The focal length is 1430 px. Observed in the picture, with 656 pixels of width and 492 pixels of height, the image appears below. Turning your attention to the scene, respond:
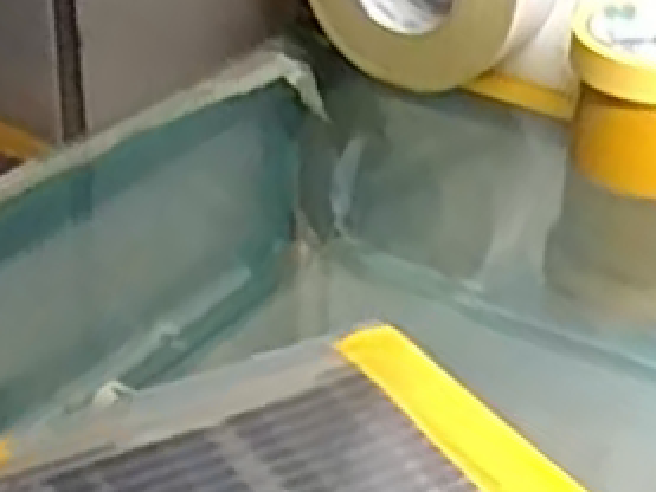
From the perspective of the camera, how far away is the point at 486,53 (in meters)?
0.809

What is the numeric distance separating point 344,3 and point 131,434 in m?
0.367

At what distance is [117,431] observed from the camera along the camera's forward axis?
57.0cm

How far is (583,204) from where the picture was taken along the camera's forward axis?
82.7cm

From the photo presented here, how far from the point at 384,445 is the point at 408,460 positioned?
12 millimetres

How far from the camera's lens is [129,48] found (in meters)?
1.137

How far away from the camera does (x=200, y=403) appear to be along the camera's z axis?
1.920 ft

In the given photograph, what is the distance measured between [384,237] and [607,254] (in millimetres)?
219

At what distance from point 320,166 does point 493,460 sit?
0.445 m

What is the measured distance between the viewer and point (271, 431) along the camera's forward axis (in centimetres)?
56.9

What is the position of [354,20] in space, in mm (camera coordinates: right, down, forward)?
(16, -133, 855)

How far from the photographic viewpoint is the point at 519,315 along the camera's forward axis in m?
0.925

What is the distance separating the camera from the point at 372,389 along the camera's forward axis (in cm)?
59.2

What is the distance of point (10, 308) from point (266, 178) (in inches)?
7.88

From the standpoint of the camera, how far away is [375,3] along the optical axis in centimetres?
85.8

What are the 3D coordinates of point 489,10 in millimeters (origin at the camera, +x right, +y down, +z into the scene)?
(90, -130, 795)

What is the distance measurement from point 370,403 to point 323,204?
417 millimetres

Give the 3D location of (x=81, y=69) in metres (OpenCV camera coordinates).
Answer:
(-0.190, -0.137, 1.155)
